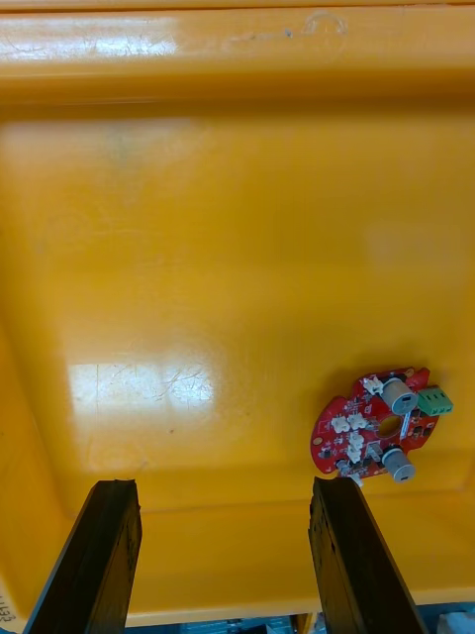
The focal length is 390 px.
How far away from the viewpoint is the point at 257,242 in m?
0.20

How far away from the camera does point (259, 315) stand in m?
0.21

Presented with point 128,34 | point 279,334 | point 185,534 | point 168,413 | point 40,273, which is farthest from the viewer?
point 185,534

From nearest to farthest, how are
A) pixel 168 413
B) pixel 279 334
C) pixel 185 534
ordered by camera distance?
pixel 279 334
pixel 168 413
pixel 185 534

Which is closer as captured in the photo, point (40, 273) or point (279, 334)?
point (40, 273)

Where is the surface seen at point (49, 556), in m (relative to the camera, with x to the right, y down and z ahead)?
(-0.118, 0.165, 0.255)

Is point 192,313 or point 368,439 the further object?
point 368,439

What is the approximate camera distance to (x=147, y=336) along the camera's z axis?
215 mm

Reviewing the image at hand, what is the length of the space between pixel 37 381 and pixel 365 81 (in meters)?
0.22

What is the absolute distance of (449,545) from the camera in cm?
26.5

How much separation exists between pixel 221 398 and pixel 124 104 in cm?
16.4

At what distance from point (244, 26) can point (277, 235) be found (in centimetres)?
9.9

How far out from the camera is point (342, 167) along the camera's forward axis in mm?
181

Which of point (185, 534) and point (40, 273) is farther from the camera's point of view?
point (185, 534)

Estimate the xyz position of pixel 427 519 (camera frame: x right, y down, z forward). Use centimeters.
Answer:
(14.4, 15.3, 27.7)

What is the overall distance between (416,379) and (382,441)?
0.163ft

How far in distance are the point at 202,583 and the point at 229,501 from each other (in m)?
0.05

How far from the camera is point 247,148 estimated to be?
0.573 ft

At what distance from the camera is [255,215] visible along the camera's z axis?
189 millimetres

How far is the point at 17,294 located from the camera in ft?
0.66

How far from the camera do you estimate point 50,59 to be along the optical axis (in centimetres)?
11.0

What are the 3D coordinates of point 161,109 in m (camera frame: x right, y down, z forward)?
(-0.028, -0.085, 0.166)

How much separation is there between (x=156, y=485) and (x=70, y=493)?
60 mm
